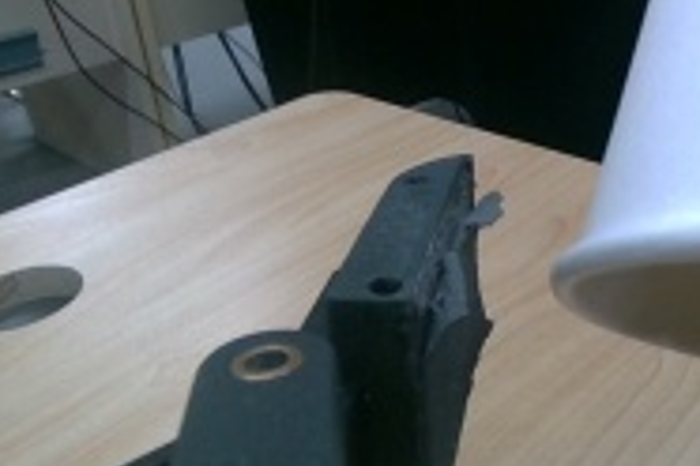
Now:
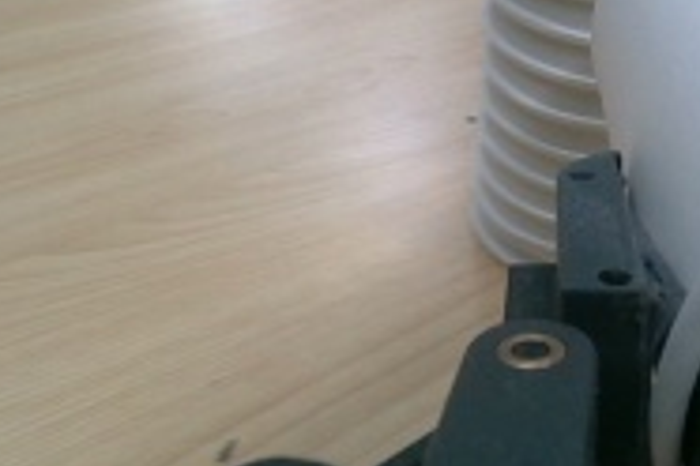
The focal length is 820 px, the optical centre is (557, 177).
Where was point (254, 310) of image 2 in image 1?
out of view
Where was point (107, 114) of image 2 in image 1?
out of view
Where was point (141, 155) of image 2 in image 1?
out of view
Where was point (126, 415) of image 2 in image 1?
out of view
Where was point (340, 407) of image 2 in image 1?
out of view
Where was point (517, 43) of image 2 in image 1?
out of view
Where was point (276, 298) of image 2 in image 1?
out of view
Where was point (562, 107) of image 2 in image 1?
out of view
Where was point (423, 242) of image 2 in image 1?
out of view
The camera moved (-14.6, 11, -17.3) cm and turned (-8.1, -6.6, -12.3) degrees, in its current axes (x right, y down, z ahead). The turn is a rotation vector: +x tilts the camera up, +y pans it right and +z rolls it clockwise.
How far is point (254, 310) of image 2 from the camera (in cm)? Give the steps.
In image 1: out of view, so can't triangulate
Depth by eye ≈ 26.6 cm
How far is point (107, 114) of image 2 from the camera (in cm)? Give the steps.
In image 1: out of view, so can't triangulate
Depth by eye ≈ 34.4 cm
